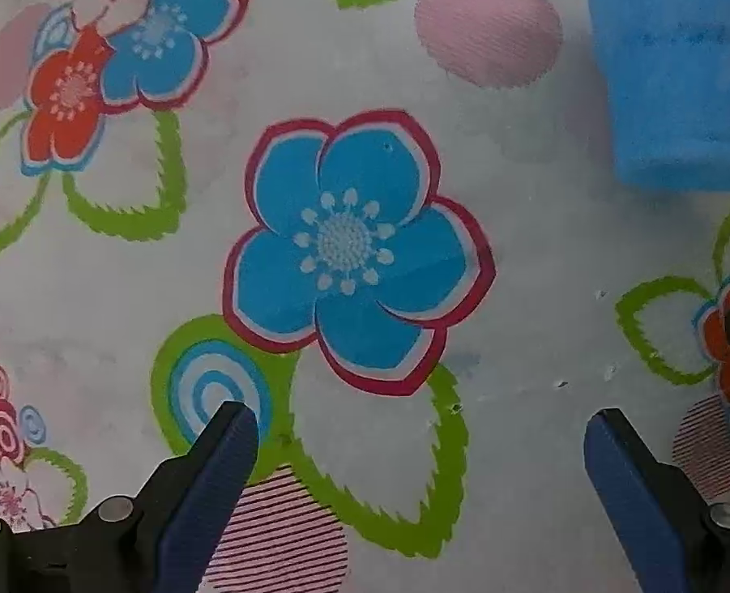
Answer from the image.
From the camera's viewpoint, is the spot at pixel (533,355) closer in than the spot at pixel (63,226)? Answer: Yes
From the camera's viewpoint, is the spot at pixel (197,55) closer in than the spot at pixel (702,516)? Answer: No
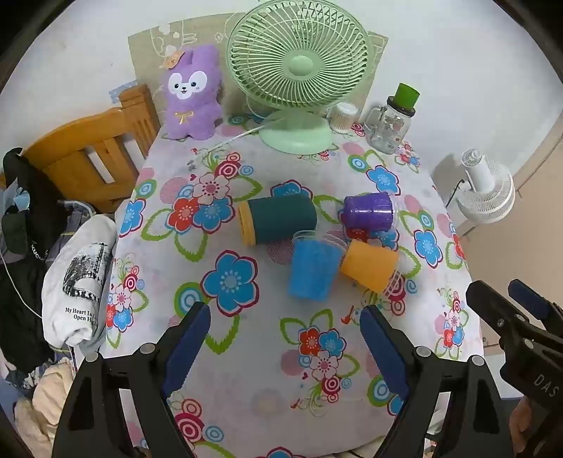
From the camera's viewpoint, is the spot at pixel (387,173) closer in than the spot at pixel (228,419)? Answer: No
From the camera's viewpoint, is the spot at pixel (449,190) closer in than the spot at pixel (282,344)? Answer: No
